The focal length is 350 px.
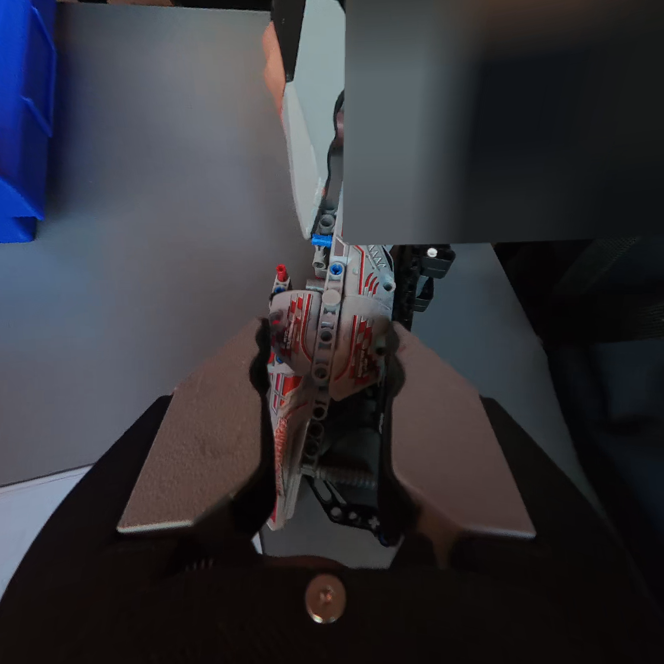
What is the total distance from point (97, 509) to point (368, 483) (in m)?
0.10

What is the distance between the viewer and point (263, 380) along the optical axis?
0.350 ft

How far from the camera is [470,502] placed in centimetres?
6.5

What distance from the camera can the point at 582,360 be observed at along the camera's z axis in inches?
8.85

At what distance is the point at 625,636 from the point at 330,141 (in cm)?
17.6

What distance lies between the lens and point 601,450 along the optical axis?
0.21m

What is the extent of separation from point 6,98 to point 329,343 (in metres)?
0.21

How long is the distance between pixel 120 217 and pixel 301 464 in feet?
0.67

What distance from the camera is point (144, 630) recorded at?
4.4cm

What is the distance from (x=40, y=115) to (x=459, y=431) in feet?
0.89

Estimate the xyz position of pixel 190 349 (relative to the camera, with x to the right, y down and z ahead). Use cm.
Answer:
(-8.4, 1.1, 20.5)

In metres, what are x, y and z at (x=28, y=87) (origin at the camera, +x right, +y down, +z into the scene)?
(-0.168, -0.134, 0.201)

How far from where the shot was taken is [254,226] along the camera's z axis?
9.82 inches

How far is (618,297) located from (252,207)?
9.26 inches

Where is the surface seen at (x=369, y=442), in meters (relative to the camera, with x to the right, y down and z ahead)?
(0.016, 0.048, 0.145)

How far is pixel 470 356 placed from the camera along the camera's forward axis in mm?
241

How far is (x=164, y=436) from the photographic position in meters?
0.08

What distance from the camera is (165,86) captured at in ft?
0.94
